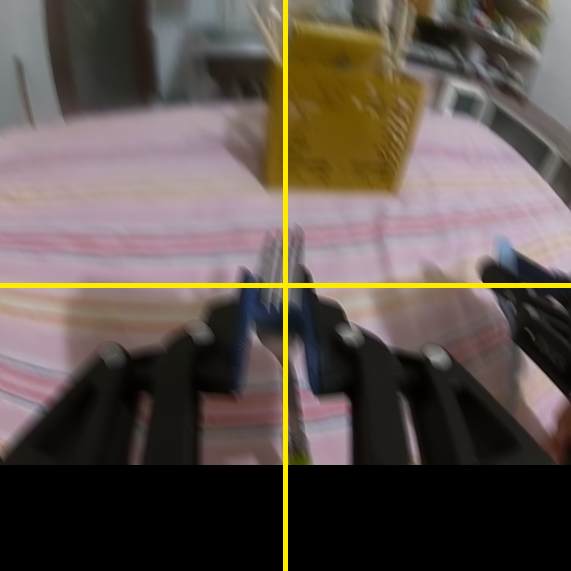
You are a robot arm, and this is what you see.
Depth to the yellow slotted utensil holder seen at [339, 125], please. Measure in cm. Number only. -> 25.1
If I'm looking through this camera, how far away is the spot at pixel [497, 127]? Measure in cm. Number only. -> 115.4
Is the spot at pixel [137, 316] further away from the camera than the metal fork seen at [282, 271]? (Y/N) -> Y
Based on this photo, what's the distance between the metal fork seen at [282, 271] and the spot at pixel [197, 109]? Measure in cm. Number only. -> 36.6
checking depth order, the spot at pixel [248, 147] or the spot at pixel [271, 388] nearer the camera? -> spot at pixel [271, 388]
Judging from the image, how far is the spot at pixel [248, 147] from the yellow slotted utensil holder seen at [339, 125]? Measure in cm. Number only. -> 13.1
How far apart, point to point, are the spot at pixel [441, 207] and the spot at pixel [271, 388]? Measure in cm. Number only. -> 26.5
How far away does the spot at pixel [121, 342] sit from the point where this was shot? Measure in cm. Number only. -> 16.5
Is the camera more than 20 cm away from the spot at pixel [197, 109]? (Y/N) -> Y
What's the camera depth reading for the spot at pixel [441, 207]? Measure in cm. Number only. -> 29.9
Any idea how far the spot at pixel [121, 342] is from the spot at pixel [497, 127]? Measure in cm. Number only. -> 170.8
